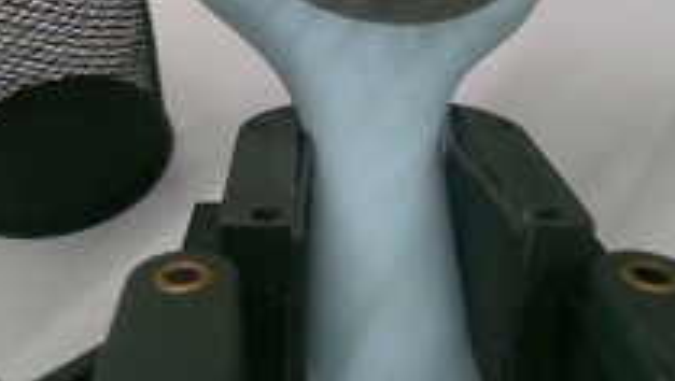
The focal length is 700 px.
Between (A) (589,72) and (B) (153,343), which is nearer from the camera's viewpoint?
(B) (153,343)

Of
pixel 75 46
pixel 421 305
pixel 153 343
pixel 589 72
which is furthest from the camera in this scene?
pixel 589 72

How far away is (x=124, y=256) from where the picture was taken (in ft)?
0.743

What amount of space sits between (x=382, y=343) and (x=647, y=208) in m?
0.188

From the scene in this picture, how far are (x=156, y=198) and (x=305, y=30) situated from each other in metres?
0.165

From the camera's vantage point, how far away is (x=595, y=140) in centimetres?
26.8

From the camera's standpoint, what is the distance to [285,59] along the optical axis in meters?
0.095

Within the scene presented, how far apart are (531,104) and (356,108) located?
0.677ft

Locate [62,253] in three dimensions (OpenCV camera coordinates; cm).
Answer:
(-9.0, 2.0, 22.8)

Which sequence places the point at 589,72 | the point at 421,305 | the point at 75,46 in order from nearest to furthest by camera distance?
the point at 421,305 < the point at 75,46 < the point at 589,72

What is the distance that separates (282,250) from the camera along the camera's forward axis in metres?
0.074

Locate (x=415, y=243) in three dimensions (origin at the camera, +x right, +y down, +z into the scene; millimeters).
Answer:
(9, 6, 88)

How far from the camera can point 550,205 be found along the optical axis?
76mm

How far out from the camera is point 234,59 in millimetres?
304

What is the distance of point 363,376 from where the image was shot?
8.4cm

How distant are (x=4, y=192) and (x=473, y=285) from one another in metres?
0.181

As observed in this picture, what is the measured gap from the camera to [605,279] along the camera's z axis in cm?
7.0

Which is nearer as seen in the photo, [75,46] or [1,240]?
[75,46]

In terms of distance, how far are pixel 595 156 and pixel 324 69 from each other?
0.194 metres

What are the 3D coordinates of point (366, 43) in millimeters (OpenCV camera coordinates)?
(4, -20, 93)

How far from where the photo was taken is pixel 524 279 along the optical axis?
0.075m

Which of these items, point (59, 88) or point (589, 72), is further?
point (589, 72)
